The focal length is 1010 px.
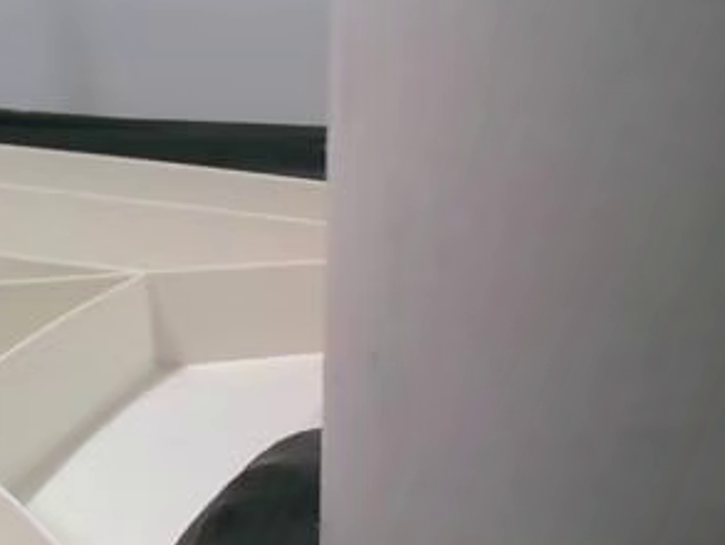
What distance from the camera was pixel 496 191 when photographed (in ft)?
0.174

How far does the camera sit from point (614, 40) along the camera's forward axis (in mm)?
48

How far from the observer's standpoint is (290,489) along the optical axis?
7.0 centimetres

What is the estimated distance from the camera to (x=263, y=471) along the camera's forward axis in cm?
7.4

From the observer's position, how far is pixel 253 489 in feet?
0.234
